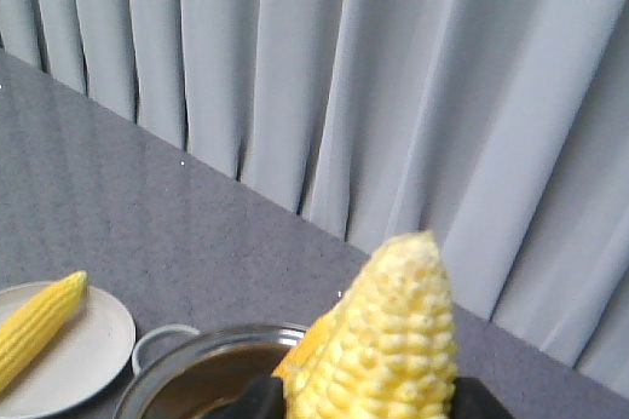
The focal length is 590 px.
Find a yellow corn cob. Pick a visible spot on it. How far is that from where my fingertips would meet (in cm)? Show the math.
Where the fingertips would meet: at (366, 418), depth: about 12.0 cm
Yellow corn cob: at (21, 338), depth: about 62.3 cm
Forward = object depth - fingertip depth = 62.3 - 12.0 = 50.3 cm
Right of the fingertips: about -35.9 cm
Down from the fingertips: about 4.1 cm
Straight-line distance = sqrt(forward^2 + right^2 + down^2) = sqrt(50.3^2 + (-35.9)^2 + 4.1^2) = 61.9 cm
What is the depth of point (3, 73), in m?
1.14
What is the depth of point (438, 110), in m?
0.71
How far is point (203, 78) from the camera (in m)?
0.90
